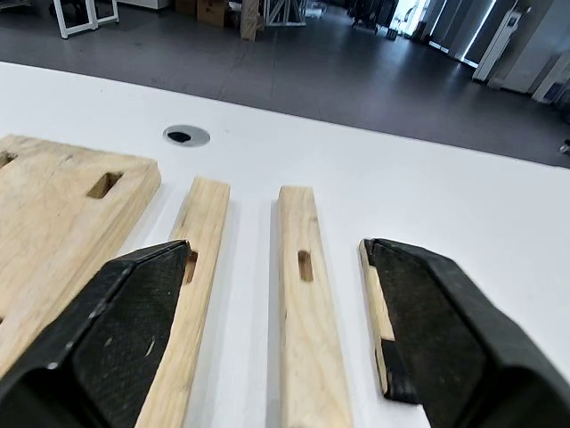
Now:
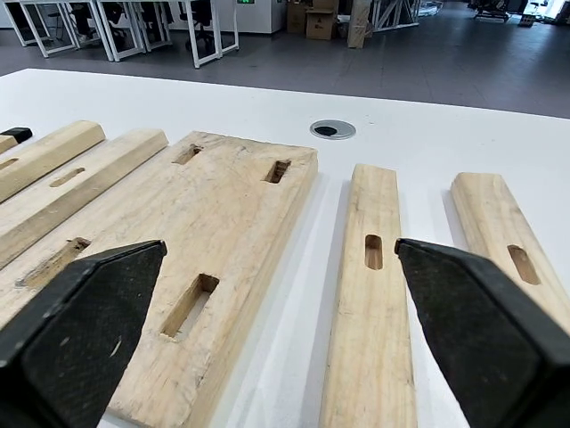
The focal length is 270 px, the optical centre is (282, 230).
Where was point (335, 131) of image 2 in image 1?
[189, 138]
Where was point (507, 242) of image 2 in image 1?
[298, 247]
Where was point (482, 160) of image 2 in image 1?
[311, 171]
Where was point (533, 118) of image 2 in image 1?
[359, 134]
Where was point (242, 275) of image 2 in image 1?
[35, 307]
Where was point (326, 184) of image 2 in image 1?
[167, 195]
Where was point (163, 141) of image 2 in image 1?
out of view
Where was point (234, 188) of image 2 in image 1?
[45, 207]
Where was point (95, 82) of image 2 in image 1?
out of view
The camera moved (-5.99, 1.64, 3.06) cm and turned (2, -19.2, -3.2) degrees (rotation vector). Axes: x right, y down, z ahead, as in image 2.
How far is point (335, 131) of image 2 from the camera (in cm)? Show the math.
Match in image 1: (189, 138)
Lens distortion: small
Without the rotation = (189, 138) rotated by (-2, 19.2, 3.2) degrees = (288, 151)
Parallax in x = 288 - 335 = -47 px
Pixels from centre = 288 - 282 = 6 px
Depth = (focal length × move right - pixels from centre × move ahead) / parallax = (270 × (-5.99) - 6 × 3.06) / (-47) = (-1617.3 - 18.36) / (-47) = -1635.66 / (-47) = 34.8 cm
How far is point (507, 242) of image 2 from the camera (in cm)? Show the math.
Match in image 1: (298, 247)
Lens distortion: small
Without the rotation = (298, 247) rotated by (-2, 19.2, 3.2) degrees = (393, 262)
Parallax in x = 393 - 507 = -114 px
Pixels from centre = 393 - 282 = 111 px
Depth = (focal length × move right - pixels from centre × move ahead) / parallax = (270 × (-5.99) - 111 × 3.06) / (-114) = (-1617.3 - 339.66) / (-114) = -1956.96 / (-114) = 17.2 cm
